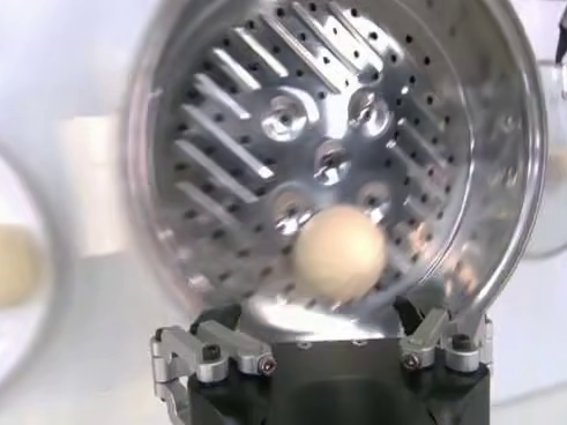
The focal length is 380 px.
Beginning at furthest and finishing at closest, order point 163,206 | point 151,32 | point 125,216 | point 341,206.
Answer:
point 341,206
point 163,206
point 125,216
point 151,32

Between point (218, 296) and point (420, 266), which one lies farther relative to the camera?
point (420, 266)

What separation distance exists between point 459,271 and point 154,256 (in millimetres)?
244

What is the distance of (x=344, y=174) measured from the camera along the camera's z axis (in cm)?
32.0

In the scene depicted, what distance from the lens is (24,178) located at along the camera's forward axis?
1.266ft

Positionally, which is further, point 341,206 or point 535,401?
point 535,401

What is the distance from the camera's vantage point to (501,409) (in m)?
0.55

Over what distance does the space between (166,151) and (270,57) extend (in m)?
0.10

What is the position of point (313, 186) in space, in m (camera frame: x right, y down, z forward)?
(0.025, -0.021, 0.315)

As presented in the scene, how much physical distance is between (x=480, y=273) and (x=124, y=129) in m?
0.28

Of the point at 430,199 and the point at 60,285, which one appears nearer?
the point at 430,199

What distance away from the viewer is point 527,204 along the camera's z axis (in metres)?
0.29

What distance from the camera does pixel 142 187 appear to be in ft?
0.75

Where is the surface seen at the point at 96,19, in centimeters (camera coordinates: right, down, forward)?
(-18.6, -19.2, 38.6)

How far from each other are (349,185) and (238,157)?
0.316 feet

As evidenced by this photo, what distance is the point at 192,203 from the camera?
0.958 ft

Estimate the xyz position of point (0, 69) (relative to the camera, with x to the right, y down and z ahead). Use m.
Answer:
(-0.267, -0.135, 0.370)

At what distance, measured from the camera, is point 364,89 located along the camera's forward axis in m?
0.31

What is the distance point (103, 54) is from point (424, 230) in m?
0.36

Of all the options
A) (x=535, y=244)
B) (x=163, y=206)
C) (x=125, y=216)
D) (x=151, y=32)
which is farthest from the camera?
(x=535, y=244)

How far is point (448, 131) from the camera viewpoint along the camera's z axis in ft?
1.12

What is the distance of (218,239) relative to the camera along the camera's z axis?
11.88 inches

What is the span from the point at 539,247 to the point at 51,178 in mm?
652
